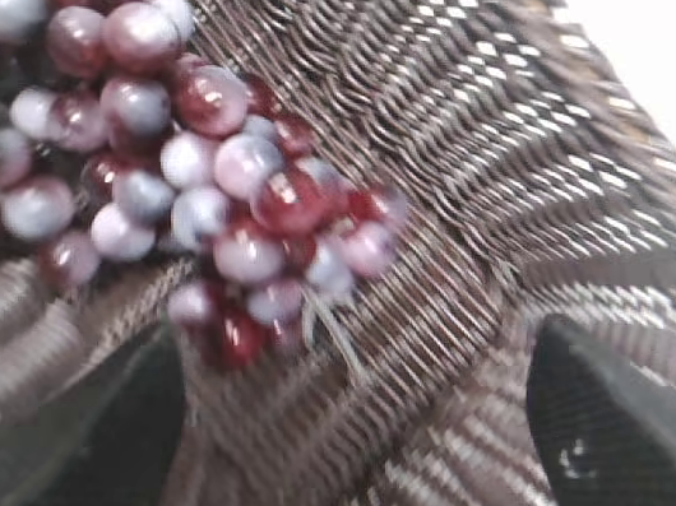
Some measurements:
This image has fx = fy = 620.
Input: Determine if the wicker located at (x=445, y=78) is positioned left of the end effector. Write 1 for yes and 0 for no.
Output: 0
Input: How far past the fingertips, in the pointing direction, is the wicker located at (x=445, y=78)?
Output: 8.5 centimeters.
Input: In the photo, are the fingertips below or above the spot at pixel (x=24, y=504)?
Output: Above.
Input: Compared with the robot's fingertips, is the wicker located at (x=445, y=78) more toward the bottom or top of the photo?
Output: Top.
